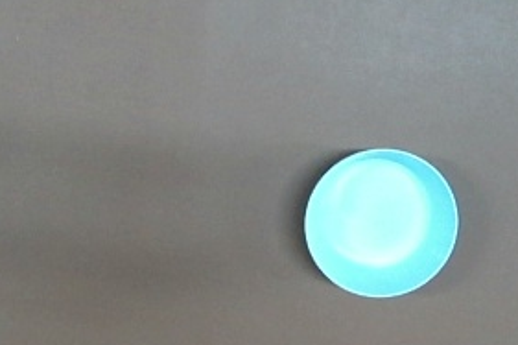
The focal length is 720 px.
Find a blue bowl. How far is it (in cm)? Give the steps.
Position in the image: (382, 211)
Edges: (305, 223), (458, 223)
Size in the image = 458 - 305 = 153 px
Physical size ≈ 12.2 cm
Distance = focal length × physical size / size in the image = 720 × 12.2 / 153 = 57.4 cm
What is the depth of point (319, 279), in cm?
61.3
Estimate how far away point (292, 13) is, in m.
0.572
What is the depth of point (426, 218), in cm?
58.2
